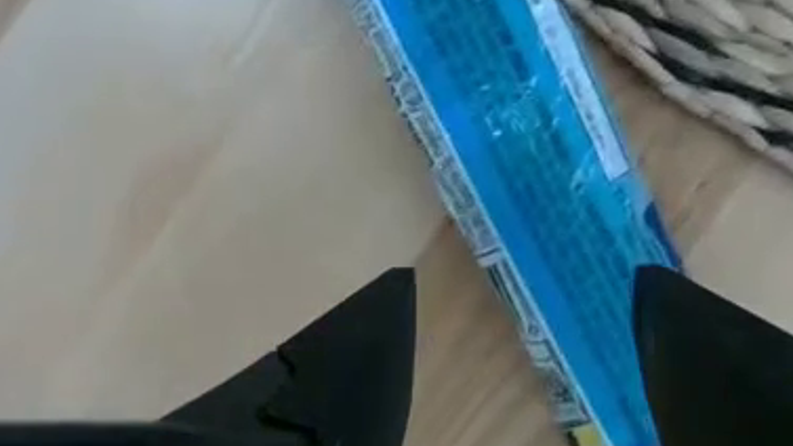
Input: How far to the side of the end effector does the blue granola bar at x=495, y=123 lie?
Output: Left: 0.5 centimetres.
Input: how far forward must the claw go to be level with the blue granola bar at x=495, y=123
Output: Approximately 2.4 centimetres.
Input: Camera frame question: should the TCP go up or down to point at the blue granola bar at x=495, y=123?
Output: Up.
